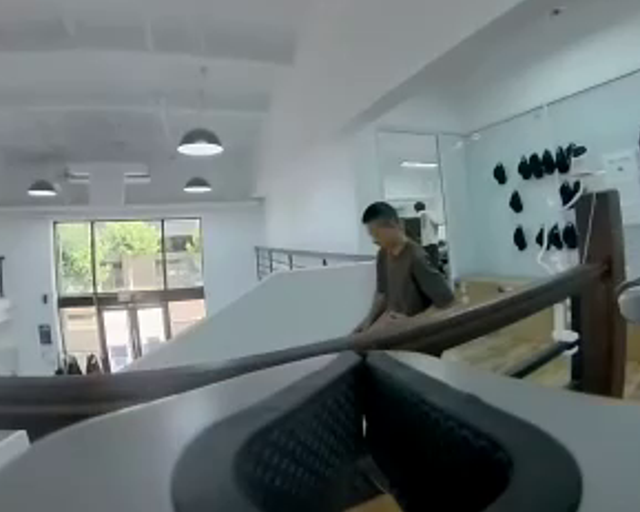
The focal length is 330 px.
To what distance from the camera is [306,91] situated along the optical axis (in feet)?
11.494

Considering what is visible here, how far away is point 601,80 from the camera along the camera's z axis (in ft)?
6.811

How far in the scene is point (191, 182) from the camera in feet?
18.730

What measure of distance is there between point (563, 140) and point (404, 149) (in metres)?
1.808

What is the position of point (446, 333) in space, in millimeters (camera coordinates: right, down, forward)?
(265, 173, 690)

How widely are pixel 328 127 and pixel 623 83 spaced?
9.014 feet

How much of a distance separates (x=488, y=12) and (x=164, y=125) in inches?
191.95

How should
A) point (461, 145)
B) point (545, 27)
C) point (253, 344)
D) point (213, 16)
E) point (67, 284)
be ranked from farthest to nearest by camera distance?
1. point (67, 284)
2. point (461, 145)
3. point (213, 16)
4. point (545, 27)
5. point (253, 344)

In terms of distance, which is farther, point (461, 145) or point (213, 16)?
point (461, 145)

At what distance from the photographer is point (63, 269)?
616.8 centimetres

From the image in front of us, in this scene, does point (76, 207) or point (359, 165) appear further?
point (76, 207)

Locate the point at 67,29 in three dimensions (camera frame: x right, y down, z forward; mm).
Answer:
(-2863, -2294, 2706)

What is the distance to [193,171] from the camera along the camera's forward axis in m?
6.068

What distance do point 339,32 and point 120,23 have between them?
7.998ft

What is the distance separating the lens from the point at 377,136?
3333mm

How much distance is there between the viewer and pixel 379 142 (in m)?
3.576

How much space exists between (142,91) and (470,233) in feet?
16.033

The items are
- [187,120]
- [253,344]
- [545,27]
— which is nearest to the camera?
[253,344]

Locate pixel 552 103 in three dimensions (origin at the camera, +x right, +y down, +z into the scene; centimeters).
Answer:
(229.0, -144.1, 258.4)

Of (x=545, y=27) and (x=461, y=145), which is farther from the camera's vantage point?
(x=461, y=145)

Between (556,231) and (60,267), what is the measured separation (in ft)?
27.333

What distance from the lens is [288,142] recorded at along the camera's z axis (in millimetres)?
4233

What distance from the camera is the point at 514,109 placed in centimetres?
299.1
